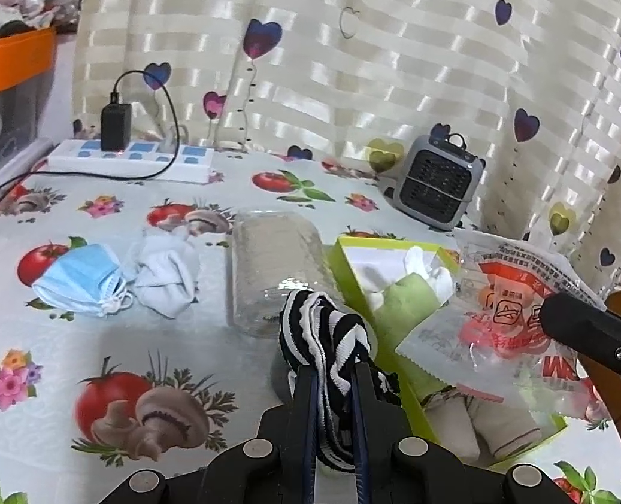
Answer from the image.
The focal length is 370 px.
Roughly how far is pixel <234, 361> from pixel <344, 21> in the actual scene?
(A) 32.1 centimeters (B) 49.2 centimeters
(B) 49.2 centimeters
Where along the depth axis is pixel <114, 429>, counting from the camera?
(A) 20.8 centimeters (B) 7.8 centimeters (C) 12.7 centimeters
(A) 20.8 centimeters
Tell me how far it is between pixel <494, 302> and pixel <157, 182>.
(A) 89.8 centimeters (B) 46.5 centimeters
(B) 46.5 centimeters
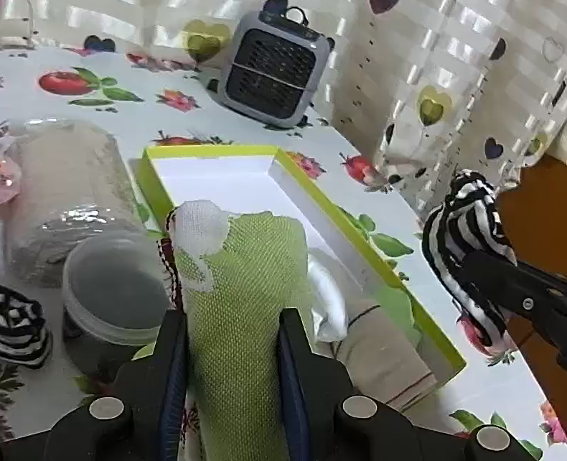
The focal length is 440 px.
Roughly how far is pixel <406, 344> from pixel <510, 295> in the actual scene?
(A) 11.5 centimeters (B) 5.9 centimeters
(A) 11.5 centimeters
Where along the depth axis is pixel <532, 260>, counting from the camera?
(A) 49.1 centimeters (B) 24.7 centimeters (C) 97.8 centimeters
(C) 97.8 centimeters
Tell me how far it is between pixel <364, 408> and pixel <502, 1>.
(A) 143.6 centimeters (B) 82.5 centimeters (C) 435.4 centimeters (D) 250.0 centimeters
(B) 82.5 centimeters
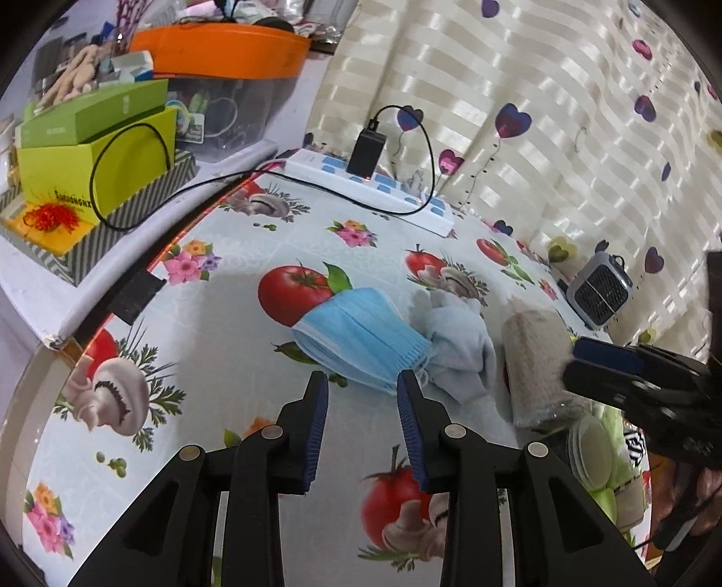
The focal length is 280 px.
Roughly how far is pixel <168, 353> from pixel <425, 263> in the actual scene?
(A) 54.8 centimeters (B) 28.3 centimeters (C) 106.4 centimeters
(B) 28.3 centimeters
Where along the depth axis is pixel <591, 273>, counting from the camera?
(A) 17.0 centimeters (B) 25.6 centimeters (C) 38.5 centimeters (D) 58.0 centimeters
(C) 38.5 centimeters
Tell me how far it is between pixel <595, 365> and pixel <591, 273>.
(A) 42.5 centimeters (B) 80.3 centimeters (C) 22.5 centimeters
(A) 42.5 centimeters
